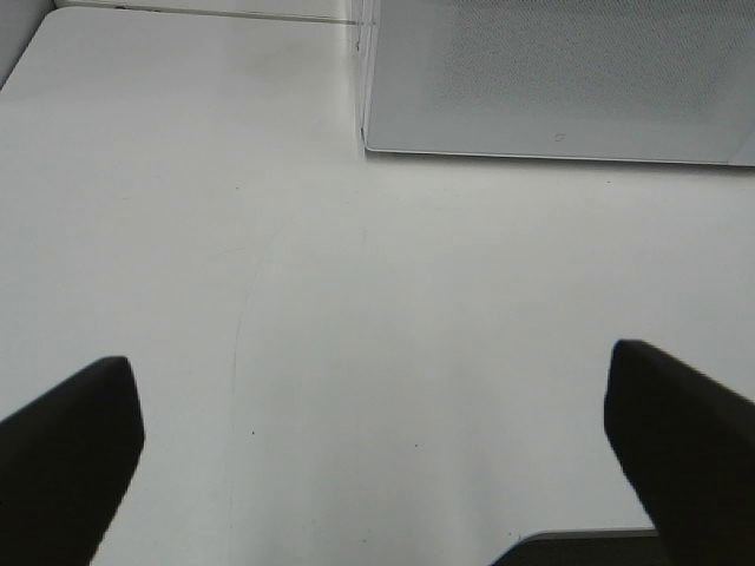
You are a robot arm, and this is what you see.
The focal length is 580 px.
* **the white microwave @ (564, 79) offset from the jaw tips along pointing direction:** 408 mm
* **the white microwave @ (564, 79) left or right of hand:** right
